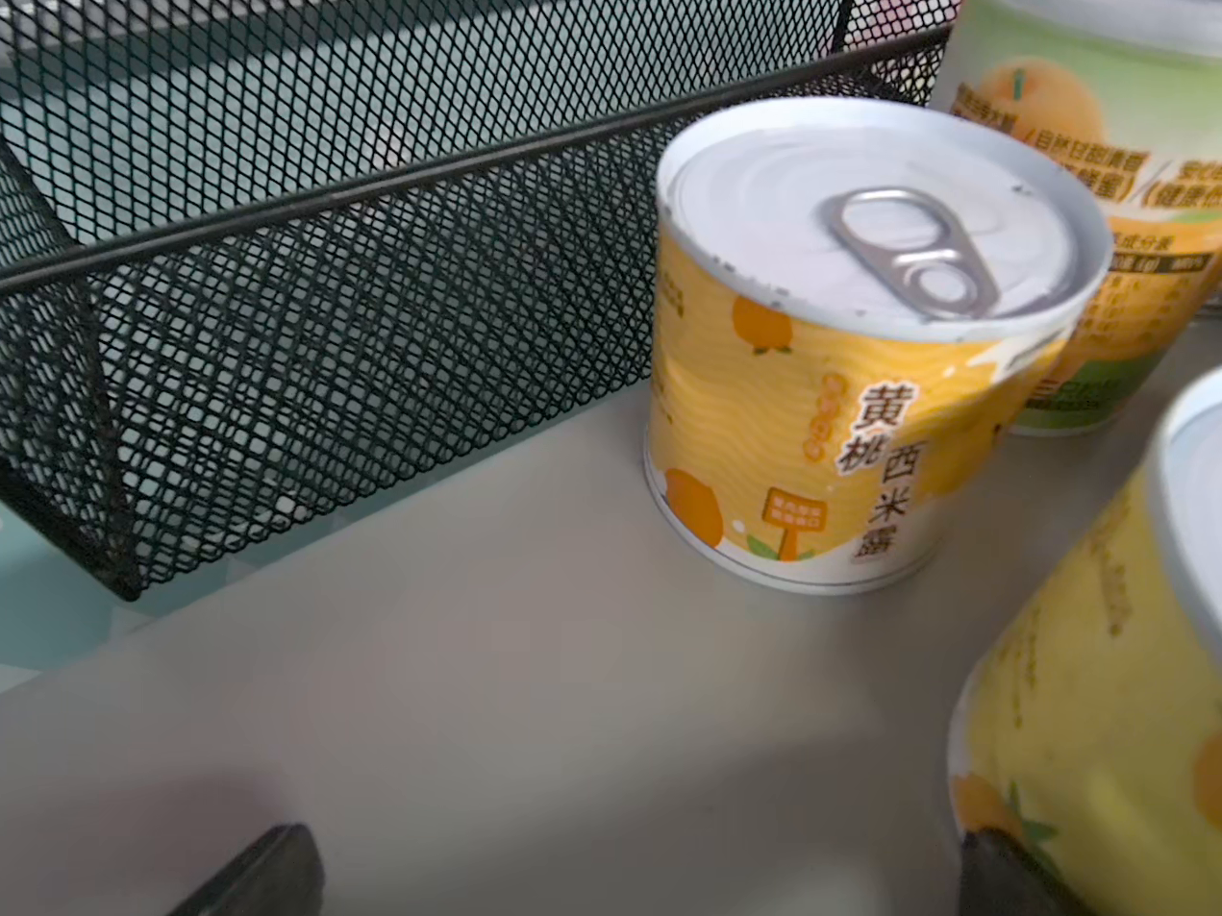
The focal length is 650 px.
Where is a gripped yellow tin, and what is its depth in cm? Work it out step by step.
Pixel: (887, 254)
Opposite edges: (655, 337), (1056, 356)
Size in pixels = sqrt((1056 - 655)**2 + (356 - 337)**2) = 401 px
Actual size ~ 6.5 cm
Distance = focal length * actual size / size in pixels = 650 * 6.5 / 401 = 10.5 cm
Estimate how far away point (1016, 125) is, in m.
0.126
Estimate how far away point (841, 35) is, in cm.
33.2
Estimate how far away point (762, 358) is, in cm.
10.0
